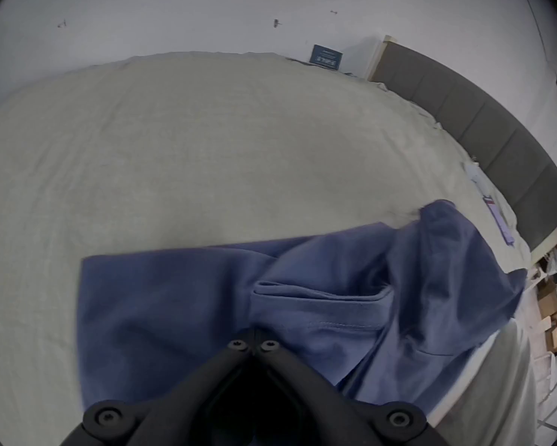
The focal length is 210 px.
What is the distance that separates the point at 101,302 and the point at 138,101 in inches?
12.00

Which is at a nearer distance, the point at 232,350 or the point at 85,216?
the point at 232,350

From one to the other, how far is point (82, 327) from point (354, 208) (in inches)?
9.93

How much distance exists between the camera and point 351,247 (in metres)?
0.157

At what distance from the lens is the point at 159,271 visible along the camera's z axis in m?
0.114

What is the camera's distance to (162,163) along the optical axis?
7.01 inches

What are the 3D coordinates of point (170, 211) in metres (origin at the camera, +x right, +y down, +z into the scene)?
(-0.083, -0.010, 0.150)

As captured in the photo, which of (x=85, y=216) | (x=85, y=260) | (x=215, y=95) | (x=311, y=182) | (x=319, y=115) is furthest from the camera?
(x=319, y=115)

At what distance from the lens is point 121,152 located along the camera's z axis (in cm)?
17.3

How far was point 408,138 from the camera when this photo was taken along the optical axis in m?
0.441

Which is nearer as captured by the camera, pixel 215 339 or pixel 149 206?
pixel 215 339

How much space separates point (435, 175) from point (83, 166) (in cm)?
57.6

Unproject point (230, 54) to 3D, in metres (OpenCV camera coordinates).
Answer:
(-0.165, -0.666, 0.651)

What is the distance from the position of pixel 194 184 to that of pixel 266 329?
0.131 meters

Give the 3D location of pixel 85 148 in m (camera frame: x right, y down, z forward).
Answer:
(-0.213, -0.090, 0.163)

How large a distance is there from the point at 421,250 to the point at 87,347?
0.852 ft

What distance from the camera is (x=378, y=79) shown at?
0.913 metres

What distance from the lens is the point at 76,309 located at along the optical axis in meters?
0.083

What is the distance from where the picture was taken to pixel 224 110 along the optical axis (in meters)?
0.271

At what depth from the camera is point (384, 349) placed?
12.0cm

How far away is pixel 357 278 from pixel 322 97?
43.0cm

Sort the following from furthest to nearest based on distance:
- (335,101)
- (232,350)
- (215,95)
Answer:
(335,101) > (215,95) > (232,350)

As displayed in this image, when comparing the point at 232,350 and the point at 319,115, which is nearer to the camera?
the point at 232,350
